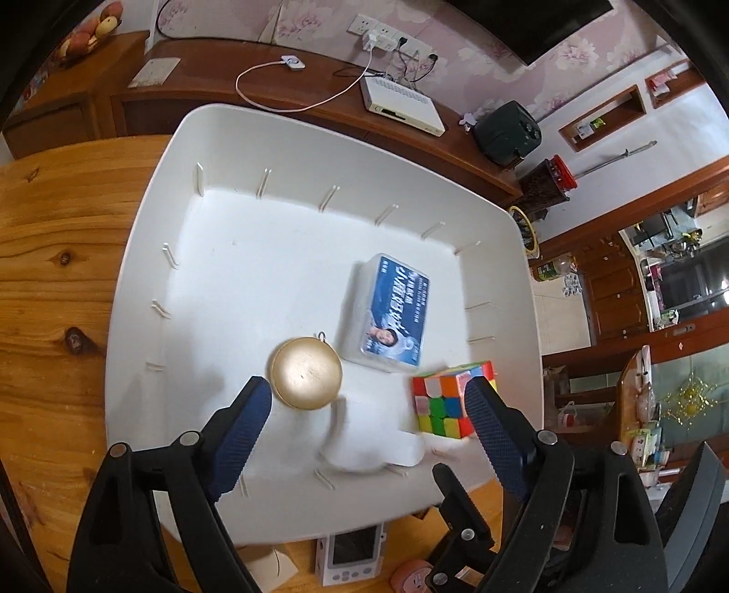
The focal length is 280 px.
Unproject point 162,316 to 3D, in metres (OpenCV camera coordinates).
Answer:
(-0.135, 0.008, 0.152)

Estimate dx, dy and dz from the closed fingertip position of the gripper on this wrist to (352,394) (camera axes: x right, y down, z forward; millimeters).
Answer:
(-10, 35, 80)

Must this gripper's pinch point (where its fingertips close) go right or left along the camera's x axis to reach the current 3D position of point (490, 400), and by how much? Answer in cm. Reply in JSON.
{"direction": "right", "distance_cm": 4.6}

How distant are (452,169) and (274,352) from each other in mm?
1066

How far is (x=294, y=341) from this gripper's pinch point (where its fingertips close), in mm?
75

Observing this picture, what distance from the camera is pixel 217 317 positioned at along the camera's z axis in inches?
6.92

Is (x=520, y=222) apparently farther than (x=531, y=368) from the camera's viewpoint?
Yes

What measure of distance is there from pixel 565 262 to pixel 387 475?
1879 millimetres

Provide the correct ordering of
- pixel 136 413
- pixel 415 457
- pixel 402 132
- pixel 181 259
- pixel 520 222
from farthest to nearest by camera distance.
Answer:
pixel 520 222
pixel 402 132
pixel 415 457
pixel 181 259
pixel 136 413

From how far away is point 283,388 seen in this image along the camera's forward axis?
176mm

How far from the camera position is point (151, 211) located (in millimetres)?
104

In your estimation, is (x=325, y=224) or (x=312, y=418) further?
(x=325, y=224)

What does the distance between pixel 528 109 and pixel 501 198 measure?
1.742ft

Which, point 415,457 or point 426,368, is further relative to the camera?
point 426,368

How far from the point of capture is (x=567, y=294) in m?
1.94

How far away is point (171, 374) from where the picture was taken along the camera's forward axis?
0.15m

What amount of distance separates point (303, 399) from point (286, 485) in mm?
62

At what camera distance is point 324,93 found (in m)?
0.67

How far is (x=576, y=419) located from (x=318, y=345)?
3.592 feet

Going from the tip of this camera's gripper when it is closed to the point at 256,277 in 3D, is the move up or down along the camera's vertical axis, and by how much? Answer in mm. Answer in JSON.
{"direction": "up", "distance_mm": 56}

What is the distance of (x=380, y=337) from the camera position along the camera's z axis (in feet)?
0.65

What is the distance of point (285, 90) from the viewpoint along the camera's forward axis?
1.990ft

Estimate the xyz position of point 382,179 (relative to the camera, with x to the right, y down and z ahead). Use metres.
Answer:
(0.013, -0.098, 0.205)

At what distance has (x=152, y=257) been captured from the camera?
0.12 m

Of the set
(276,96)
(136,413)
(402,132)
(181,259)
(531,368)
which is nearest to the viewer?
(136,413)

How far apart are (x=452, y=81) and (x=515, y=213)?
711 millimetres

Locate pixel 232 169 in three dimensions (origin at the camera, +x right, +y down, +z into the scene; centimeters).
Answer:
(-10.1, -10.2, 17.7)
